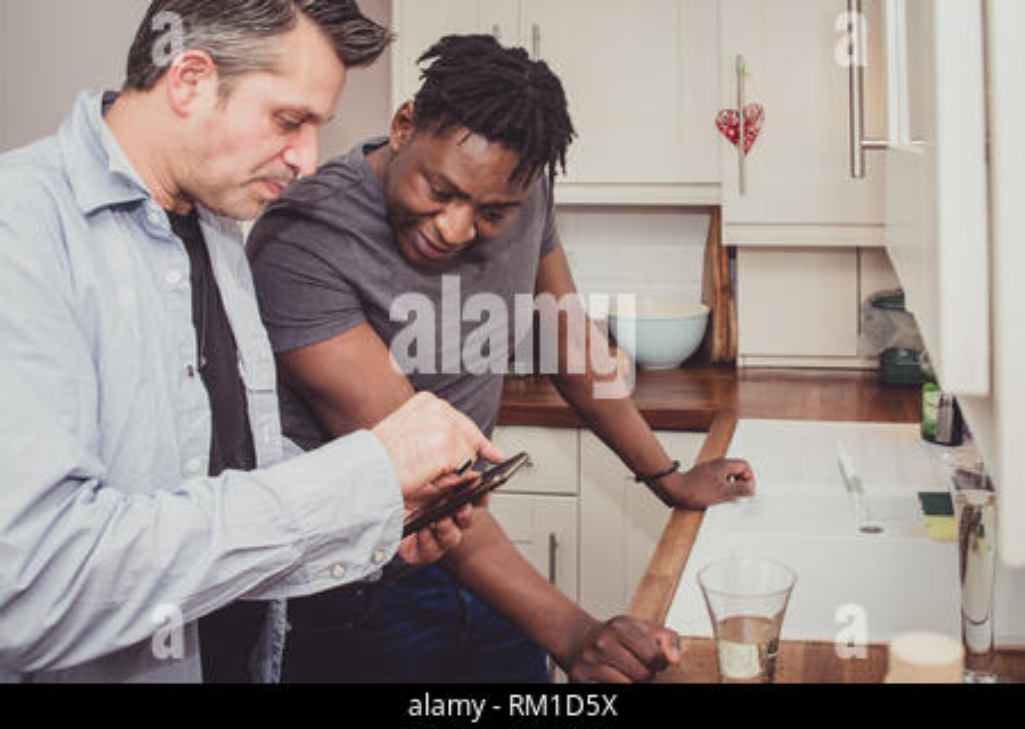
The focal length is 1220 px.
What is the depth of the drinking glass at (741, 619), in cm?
125.1
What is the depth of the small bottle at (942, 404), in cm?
236.1
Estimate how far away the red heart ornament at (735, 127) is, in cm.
301.3
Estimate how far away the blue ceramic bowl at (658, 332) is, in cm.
323.0
